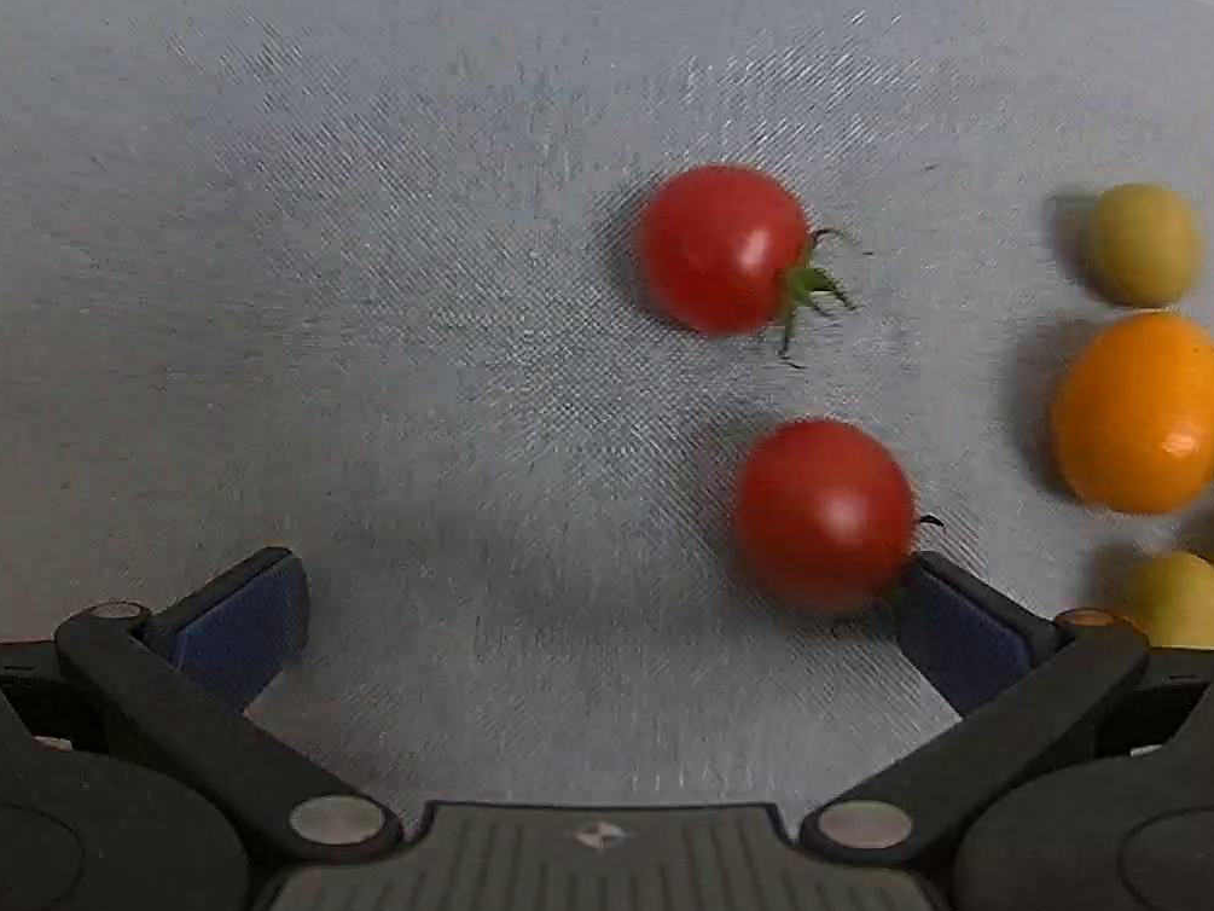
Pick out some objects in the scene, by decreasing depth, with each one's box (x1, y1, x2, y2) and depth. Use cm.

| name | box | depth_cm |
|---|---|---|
| green olive | [1086, 184, 1203, 308] | 16.4 |
| red cherry tomato | [638, 164, 850, 348] | 15.6 |
| red cherry tomato | [736, 419, 917, 615] | 13.8 |

